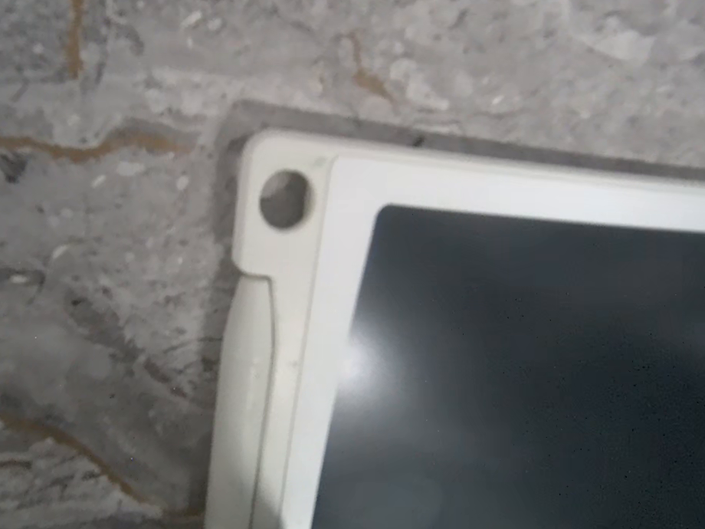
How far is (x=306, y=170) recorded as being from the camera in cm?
7.2

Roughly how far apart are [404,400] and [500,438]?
0.022 meters

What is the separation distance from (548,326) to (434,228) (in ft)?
0.096

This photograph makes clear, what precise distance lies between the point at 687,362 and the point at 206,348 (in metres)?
0.090

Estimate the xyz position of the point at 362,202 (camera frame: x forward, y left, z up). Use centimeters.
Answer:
(7.6, -0.1, 0.8)

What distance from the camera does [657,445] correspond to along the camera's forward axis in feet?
0.388

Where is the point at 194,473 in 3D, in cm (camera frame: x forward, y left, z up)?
(7.9, 2.6, -3.2)

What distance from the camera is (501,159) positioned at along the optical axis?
0.090 m

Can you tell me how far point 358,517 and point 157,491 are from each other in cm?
3.5

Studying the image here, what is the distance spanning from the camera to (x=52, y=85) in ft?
0.188

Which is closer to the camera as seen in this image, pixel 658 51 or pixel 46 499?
pixel 46 499

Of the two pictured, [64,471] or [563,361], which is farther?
[563,361]

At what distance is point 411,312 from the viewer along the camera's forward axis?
0.280 feet

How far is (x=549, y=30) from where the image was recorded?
8.8cm

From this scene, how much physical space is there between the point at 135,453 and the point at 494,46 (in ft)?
0.256

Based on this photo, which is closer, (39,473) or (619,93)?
(39,473)

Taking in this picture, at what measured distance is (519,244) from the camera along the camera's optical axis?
0.091 meters

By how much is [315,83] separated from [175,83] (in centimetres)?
1.9

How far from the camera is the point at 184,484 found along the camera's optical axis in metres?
0.079

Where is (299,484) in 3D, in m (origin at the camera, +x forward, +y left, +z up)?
(0.084, 0.009, -0.034)

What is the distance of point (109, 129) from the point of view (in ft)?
0.201

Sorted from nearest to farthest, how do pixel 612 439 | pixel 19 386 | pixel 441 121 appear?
pixel 19 386 → pixel 441 121 → pixel 612 439

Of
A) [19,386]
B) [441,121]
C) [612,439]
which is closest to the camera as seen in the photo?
[19,386]
